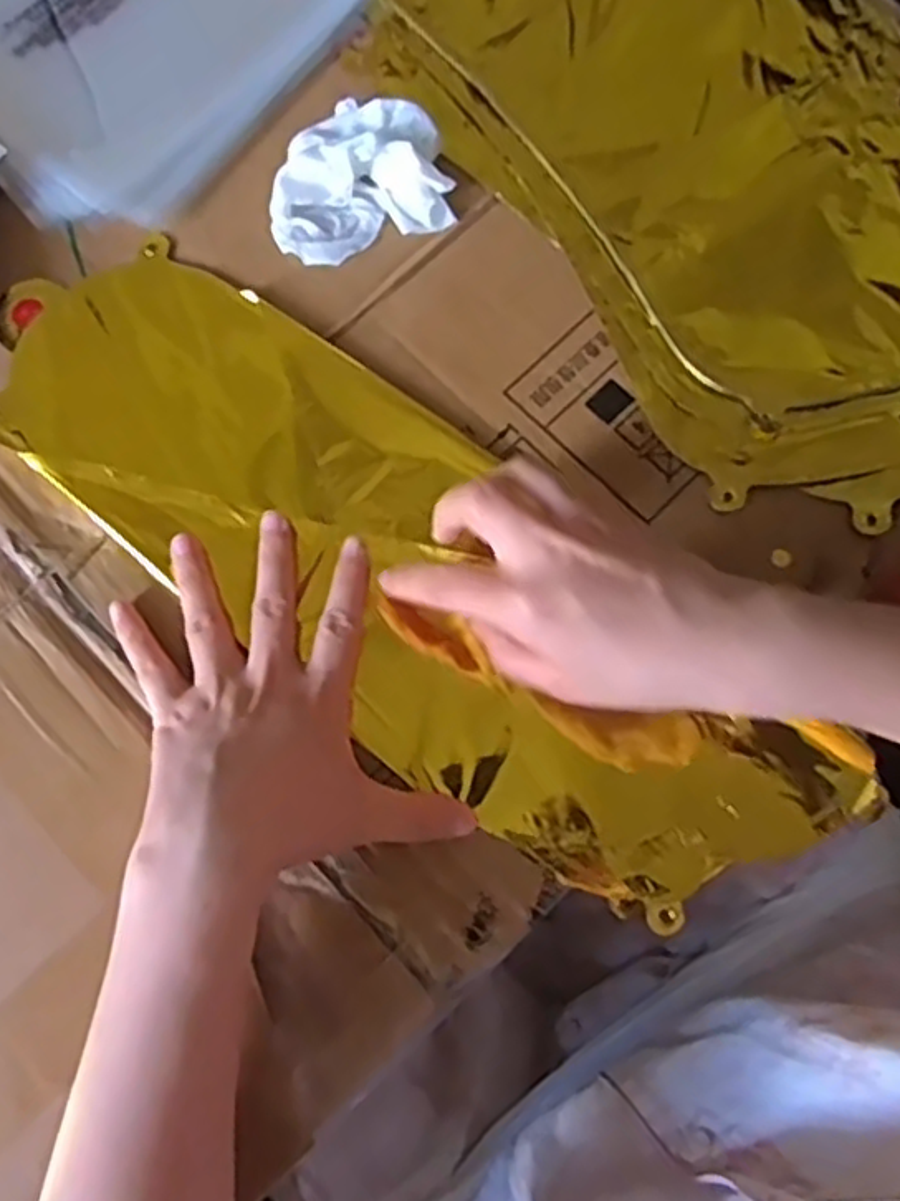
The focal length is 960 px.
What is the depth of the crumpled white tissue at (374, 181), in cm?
45.8
